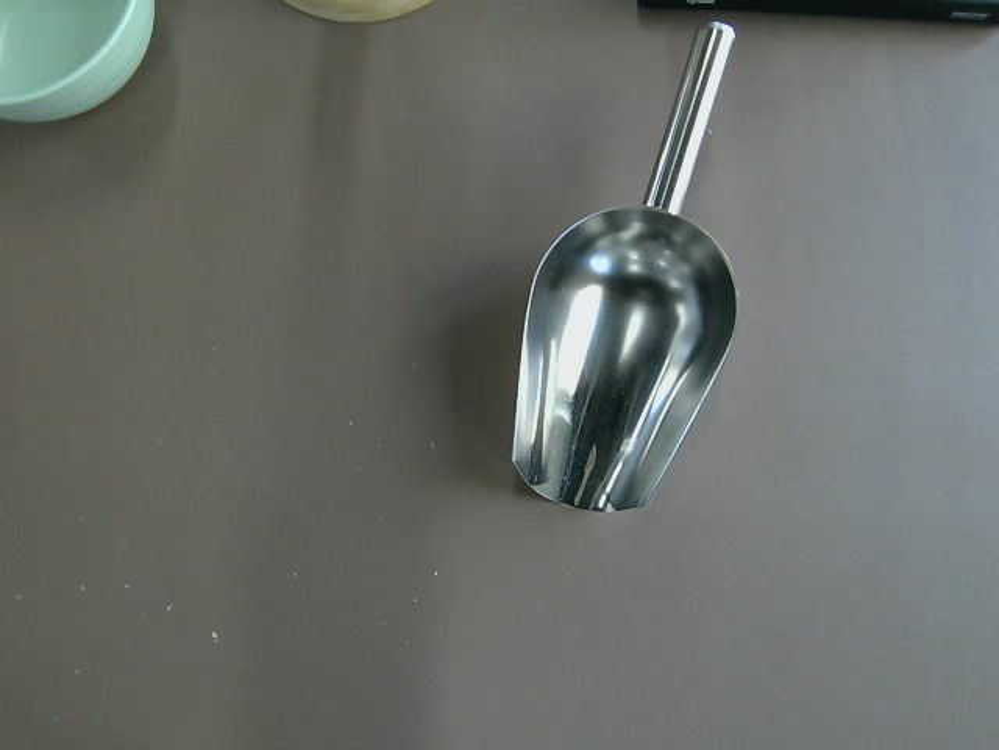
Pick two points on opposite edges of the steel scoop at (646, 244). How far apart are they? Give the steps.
Physical size ≈ 23.0 cm
Edges: (586, 508), (695, 36)
Size in pixels = sqrt((695 - 586)^2 + (508 - 36)^2) = 484 px
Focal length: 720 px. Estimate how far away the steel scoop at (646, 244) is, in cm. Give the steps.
Distance = focal length * physical size / size in pixels = 720 * 23.0 / 484 = 34.2 cm
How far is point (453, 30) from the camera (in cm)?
40.1
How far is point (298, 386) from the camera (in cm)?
37.3
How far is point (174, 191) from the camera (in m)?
0.390
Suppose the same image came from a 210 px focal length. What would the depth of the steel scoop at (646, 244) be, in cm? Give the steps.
Distance = focal length * physical size / size in pixels = 210 * 23.0 / 484 = 10.0 cm
